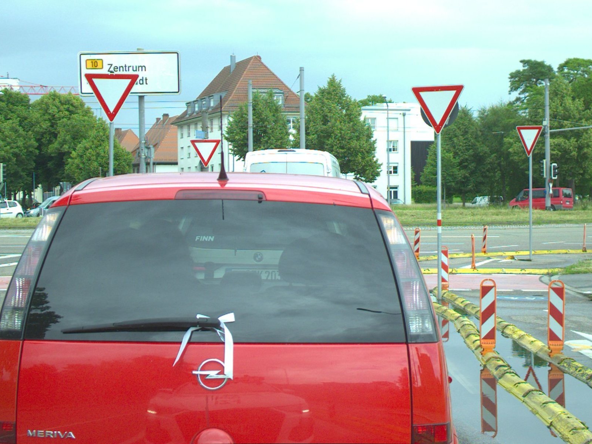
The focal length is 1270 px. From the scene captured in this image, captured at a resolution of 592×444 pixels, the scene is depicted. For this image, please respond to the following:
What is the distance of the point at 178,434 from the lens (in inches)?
154

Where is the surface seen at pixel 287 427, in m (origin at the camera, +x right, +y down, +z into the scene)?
(-0.03, 0.63, 3.92)

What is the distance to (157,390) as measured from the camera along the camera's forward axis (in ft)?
12.9

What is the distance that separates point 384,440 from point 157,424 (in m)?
0.71

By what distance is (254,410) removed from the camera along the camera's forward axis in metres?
3.89

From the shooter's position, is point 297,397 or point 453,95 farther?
point 453,95

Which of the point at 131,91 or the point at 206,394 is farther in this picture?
the point at 131,91

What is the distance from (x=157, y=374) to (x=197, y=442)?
0.24 metres

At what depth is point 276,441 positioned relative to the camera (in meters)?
3.92

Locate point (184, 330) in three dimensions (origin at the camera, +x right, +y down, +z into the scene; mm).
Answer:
(-340, 326, 3858)

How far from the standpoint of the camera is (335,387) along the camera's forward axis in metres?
3.96

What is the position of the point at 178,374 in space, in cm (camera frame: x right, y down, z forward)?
(-36, 47, 392)

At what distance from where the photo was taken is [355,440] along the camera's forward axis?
3.95 meters

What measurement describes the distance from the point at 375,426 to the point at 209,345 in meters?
0.58

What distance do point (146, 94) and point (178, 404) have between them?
19.6 m

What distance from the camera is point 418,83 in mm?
19173

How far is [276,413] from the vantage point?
155 inches

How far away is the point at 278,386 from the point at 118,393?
1.63ft

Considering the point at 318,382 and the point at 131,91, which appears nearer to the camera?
the point at 318,382

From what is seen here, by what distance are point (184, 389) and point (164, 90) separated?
19.6m

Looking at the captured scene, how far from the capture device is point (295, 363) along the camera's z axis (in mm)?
3945
